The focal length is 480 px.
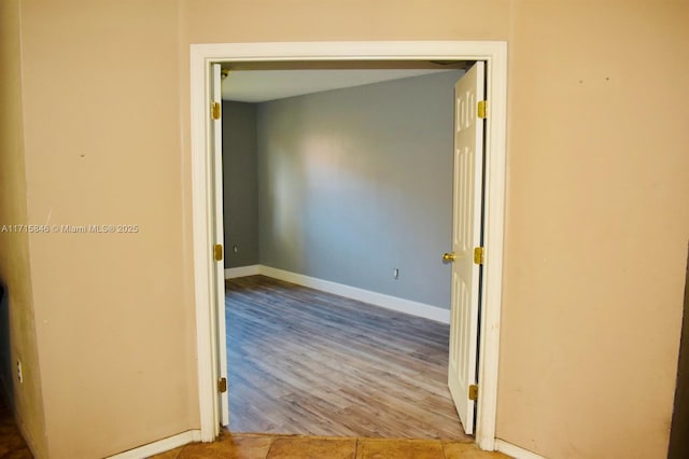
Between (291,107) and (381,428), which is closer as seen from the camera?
(381,428)

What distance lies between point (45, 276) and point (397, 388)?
7.45 feet

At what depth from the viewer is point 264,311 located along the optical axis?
5.35m

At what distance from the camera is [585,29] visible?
2.15m

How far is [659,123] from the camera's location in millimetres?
2020

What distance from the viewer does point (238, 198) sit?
710 cm

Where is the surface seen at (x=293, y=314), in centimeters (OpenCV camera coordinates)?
(-56, 92, 528)

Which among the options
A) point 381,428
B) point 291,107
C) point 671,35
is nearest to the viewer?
point 671,35

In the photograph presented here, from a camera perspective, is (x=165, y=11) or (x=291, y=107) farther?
(x=291, y=107)

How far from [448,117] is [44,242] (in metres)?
3.64

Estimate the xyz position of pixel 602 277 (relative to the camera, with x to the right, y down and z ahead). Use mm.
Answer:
(1166, 217, 2184)

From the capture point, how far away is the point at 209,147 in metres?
2.47

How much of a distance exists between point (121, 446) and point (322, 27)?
2.32 metres

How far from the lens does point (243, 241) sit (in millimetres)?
7211

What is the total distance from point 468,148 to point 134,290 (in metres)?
1.89

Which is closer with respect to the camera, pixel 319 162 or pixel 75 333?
pixel 75 333

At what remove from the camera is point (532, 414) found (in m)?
2.41

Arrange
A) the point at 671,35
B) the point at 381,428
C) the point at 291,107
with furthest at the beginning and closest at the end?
1. the point at 291,107
2. the point at 381,428
3. the point at 671,35

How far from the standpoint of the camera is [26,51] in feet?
6.90

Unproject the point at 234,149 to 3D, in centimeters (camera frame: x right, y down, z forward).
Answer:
(-159, -116, 698)

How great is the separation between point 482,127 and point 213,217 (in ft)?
4.80

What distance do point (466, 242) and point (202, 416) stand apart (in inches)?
67.4

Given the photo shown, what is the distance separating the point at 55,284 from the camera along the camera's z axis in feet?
7.29
